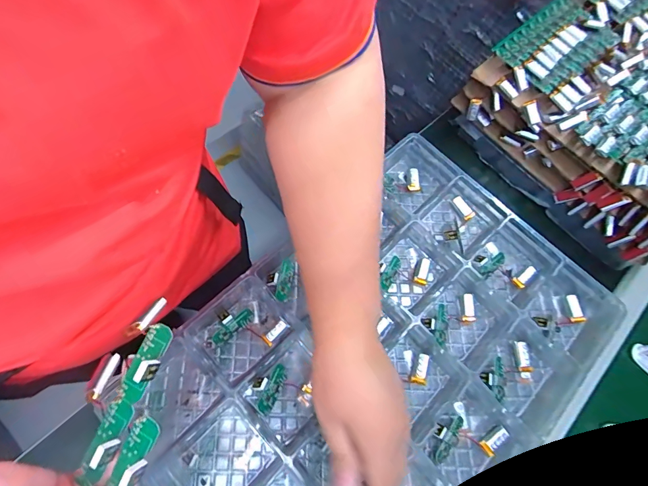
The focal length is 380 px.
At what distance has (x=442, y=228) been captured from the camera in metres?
0.48

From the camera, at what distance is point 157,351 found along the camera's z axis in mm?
225

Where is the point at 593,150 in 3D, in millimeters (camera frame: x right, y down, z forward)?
(321, -111, 484)

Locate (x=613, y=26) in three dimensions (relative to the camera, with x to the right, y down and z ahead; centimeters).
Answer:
(41.2, -31.1, 58.2)

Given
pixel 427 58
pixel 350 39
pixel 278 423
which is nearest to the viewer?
pixel 350 39

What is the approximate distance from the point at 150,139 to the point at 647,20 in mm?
754

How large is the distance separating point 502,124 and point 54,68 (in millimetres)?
553

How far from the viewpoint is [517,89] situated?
51.2 centimetres

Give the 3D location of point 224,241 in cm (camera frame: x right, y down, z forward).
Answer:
(-12.5, -0.2, 45.8)

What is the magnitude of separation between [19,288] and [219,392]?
9.51 inches

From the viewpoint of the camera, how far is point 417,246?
46.1cm

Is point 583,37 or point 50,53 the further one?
point 583,37

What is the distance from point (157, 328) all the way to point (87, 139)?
132 millimetres

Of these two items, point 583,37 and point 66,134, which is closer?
point 66,134

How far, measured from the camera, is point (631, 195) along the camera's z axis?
19.13 inches

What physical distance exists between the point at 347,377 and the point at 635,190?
43.1cm

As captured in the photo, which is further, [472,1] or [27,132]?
[472,1]

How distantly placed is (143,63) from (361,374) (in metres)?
0.23

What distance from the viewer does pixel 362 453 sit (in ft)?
0.88

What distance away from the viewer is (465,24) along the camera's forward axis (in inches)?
36.42

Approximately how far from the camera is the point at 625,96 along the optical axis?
52.2 centimetres

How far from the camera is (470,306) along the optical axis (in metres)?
0.43

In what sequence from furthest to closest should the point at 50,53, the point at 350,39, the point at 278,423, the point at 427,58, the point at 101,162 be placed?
1. the point at 427,58
2. the point at 278,423
3. the point at 350,39
4. the point at 101,162
5. the point at 50,53
